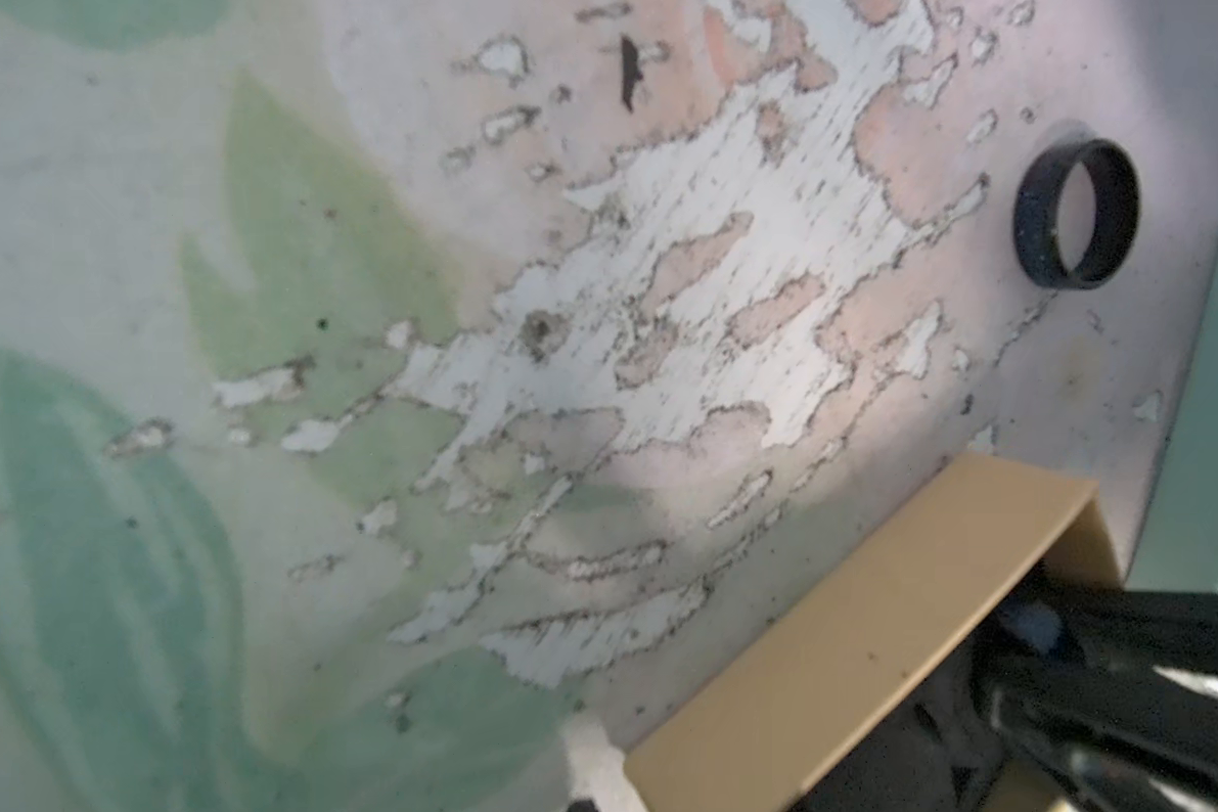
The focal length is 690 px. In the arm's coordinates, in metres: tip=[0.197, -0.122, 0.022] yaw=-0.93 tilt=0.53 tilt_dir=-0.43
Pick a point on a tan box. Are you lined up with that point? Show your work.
Tan box: at (757, 747)
Spot straight below the gripper: (685, 808)
Error right in the picture ≈ 0.009 m
Error up in the picture ≈ 0.009 m
Picture right, in the arm's axes = (cos(yaw), sin(yaw)) = (cos(-0.93), sin(-0.93)) = (0.598, -0.802)
Picture up, in the arm's axes = (-sin(yaw), cos(yaw)) = (0.802, 0.598)
Move = error right × picture right + error up × picture up = 0.009 × (0.598, -0.802) + 0.009 × (0.802, 0.598) = (0.013, -0.002) m
Goal = tip + move = (0.197, -0.122) + (0.013, -0.002) = (0.210, -0.124) m
Length of the move = √(0.013² + (-0.002)²) = 0.013 m
Lined up (within 0.02 m)? 0.013 < 0.02, so yes
